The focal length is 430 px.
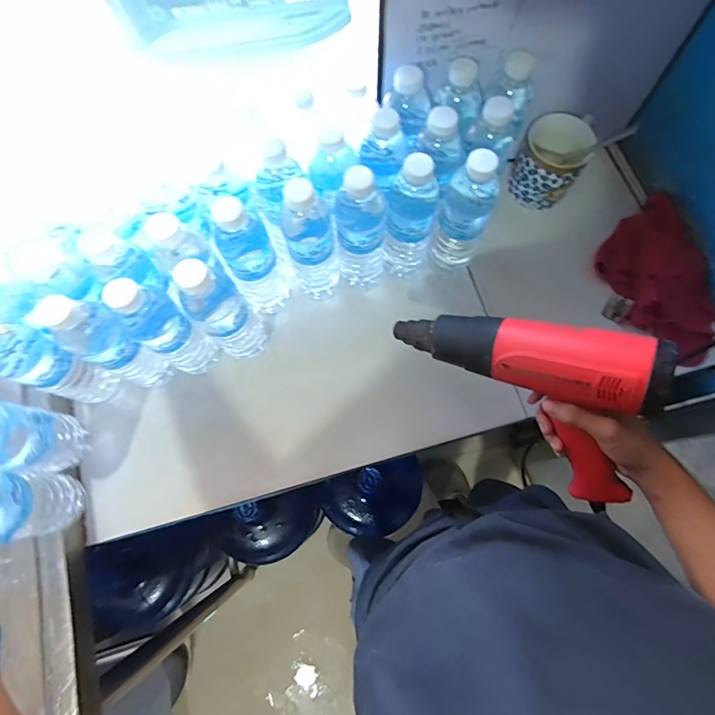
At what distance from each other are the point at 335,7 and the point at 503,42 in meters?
0.195

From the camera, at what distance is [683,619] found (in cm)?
27.2

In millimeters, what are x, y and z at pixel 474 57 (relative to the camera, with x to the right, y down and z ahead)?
(137, -348, 498)

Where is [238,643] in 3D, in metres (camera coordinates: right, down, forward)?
(-0.343, 0.826, 1.238)

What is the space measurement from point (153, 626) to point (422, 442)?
2.649 feet

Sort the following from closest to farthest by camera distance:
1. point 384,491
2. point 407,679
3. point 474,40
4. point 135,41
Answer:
point 407,679
point 135,41
point 474,40
point 384,491

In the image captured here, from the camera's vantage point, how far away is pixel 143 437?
0.574 metres

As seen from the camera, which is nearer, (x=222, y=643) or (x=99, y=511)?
(x=99, y=511)

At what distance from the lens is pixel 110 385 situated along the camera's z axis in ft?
1.894

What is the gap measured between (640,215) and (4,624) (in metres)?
0.966

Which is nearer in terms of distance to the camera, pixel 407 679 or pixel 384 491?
pixel 407 679

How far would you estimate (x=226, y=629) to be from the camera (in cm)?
123.8

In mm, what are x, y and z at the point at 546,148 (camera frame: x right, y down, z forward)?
(270, -300, 614)

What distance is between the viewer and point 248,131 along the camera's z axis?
0.482 meters

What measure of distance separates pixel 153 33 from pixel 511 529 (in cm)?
58.7

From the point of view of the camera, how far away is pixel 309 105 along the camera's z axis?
1.561 feet

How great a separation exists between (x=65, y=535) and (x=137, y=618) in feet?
1.875

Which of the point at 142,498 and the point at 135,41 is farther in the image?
the point at 142,498

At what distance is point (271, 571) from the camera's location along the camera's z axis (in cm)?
127.2

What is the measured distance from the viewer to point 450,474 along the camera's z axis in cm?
132.8

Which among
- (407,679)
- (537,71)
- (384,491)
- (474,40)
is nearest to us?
(407,679)

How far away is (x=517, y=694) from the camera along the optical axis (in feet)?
0.745

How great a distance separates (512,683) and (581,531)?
8.65 inches
